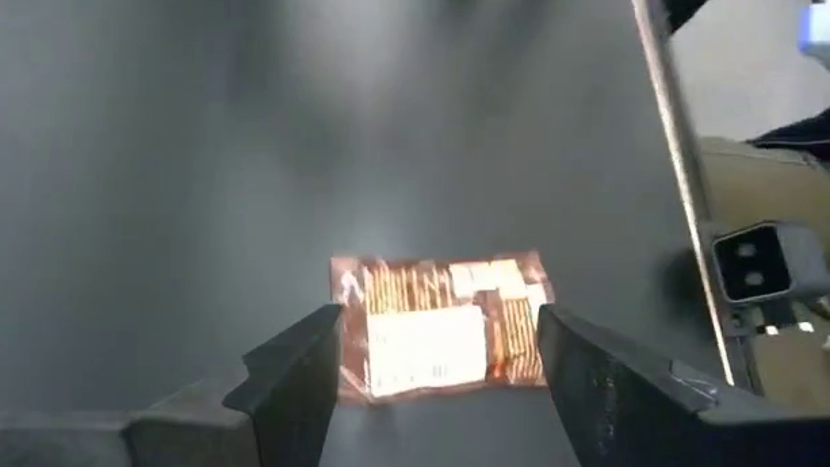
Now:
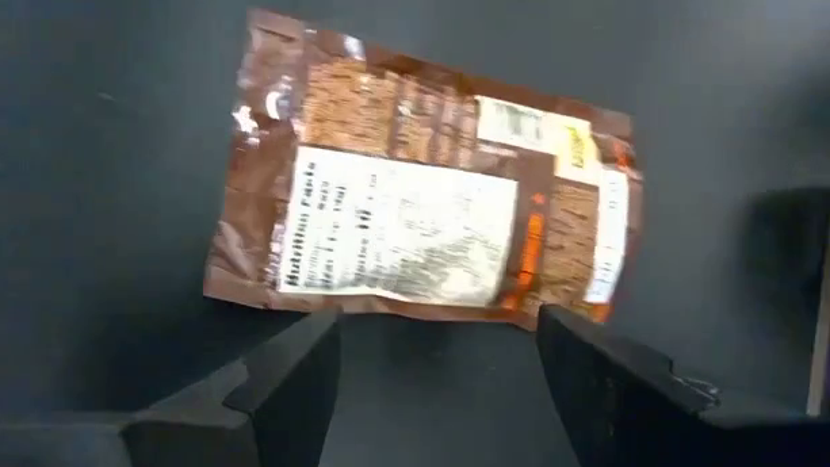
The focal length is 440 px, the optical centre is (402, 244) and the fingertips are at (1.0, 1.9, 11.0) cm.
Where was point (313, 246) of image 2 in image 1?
[385, 368]
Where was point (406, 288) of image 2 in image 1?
[438, 379]
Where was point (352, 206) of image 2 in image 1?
[399, 341]
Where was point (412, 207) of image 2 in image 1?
[429, 334]
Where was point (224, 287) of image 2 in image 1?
[347, 400]
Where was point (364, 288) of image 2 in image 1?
[416, 384]
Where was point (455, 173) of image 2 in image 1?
[446, 310]
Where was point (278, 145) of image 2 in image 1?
[357, 320]
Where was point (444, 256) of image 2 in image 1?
[453, 356]
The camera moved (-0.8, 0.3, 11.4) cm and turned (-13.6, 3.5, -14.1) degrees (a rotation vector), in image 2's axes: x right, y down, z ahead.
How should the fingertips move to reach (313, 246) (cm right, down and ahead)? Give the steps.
In image 1: (385, 368)
Lens distortion: small, but the shift is too small to rely on once the turn is undone
Depth by eye ≈ 11.7 cm
Right of the camera = (x − centre x) × depth ÷ focal length = (313 − 402) × 11.7 ÷ 440 = -2.4 cm
Down from the camera = (y − centre y) × depth ÷ focal length = (246 − 244) × 11.7 ÷ 440 = 0.1 cm
Offset = (right, down, depth) − fingertips = (-2.4, 0.1, 11.7) − (1.0, 1.9, 11.0) = (-3.4, -1.8, 0.7) cm
Between the fingers? maybe
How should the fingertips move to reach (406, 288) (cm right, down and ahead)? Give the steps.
In image 1: (438, 379)
Lens distortion: small, but the shift is too small to rely on once the turn is undone
Depth by eye ≈ 12.3 cm
Right of the camera = (x − centre x) × depth ÷ focal length = (406 − 402) × 12.3 ÷ 440 = 0.1 cm
Down from the camera = (y − centre y) × depth ÷ focal length = (288 − 244) × 12.3 ÷ 440 = 1.2 cm
Offset = (right, down, depth) − fingertips = (0.1, 1.2, 12.3) − (1.0, 1.9, 11.0) = (-0.9, -0.7, 1.3) cm
Between the fingers? maybe
